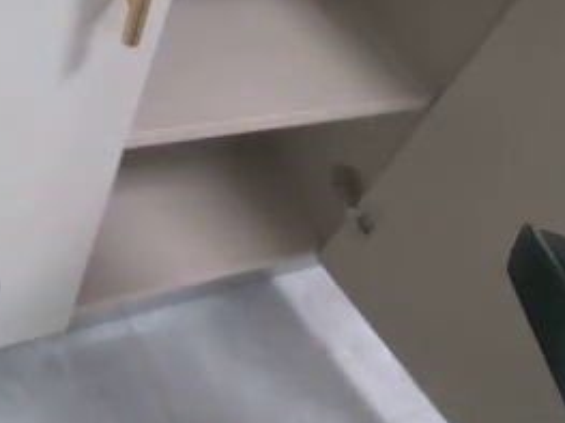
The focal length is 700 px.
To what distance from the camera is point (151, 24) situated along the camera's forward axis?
458mm

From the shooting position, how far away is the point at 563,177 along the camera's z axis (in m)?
0.697

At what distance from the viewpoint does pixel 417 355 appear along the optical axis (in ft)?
2.904

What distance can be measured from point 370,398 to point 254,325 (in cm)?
19.9

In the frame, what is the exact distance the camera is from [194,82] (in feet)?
2.129

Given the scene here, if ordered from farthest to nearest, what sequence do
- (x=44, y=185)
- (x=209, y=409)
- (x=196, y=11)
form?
1. (x=209, y=409)
2. (x=196, y=11)
3. (x=44, y=185)

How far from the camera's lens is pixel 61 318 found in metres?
0.742

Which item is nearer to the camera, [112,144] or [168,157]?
[112,144]

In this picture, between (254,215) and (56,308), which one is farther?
(254,215)

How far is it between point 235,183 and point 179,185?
0.278 ft

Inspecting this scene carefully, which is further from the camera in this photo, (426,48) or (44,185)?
(426,48)

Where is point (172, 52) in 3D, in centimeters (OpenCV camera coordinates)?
(-10.3, -14.8, 66.2)

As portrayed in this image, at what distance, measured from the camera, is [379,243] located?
0.883 meters

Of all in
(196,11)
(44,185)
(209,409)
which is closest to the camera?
(44,185)

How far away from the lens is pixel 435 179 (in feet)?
2.631

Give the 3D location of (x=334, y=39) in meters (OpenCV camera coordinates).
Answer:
(0.054, -0.184, 0.785)

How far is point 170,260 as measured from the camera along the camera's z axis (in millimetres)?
863

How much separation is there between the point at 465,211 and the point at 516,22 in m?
0.199

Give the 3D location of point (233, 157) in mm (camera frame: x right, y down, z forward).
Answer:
(-71, -76, 1010)

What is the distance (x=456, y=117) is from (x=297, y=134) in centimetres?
26.6

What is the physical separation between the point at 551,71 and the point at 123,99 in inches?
15.85

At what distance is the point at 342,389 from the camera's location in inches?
39.13

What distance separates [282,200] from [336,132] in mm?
140
